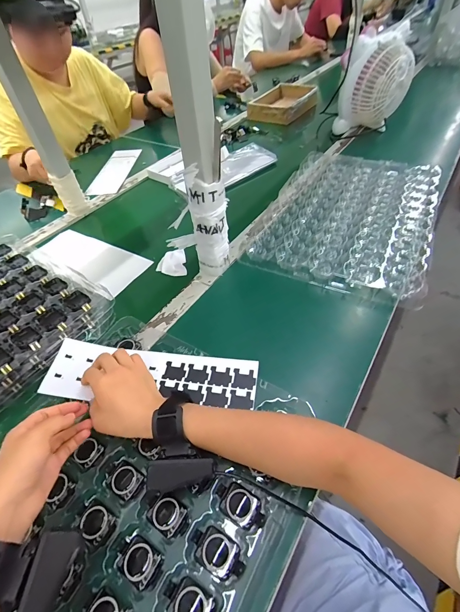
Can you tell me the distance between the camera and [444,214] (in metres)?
2.224

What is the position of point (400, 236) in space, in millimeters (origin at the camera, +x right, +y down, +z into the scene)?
(346, -142, 605)

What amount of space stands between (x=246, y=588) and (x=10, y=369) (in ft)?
1.283

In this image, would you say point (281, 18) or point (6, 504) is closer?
point (6, 504)

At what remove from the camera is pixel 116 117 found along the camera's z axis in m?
1.135

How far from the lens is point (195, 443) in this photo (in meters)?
0.328

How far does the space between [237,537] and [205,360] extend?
8.17 inches

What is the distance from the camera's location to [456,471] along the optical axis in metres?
1.068

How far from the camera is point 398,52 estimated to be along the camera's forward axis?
0.794m

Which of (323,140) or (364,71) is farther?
(323,140)

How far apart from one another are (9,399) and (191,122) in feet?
1.529

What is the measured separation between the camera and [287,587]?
0.474 metres

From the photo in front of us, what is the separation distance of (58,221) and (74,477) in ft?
2.092

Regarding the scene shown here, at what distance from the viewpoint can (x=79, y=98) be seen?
1.029m

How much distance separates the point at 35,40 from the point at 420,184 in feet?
3.485

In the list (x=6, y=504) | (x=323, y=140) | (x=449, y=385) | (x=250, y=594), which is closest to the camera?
(x=6, y=504)

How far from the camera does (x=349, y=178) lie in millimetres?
757

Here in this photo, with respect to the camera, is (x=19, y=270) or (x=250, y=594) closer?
(x=250, y=594)

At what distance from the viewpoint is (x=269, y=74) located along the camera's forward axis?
5.356 ft

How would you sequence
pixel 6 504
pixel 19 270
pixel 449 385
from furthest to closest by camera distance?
1. pixel 449 385
2. pixel 19 270
3. pixel 6 504

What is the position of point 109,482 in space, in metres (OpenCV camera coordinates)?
(-0.140, 0.206, 0.347)

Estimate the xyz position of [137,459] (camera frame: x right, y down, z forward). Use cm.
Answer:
(-11.5, 19.1, 37.1)

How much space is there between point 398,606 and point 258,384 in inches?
13.64
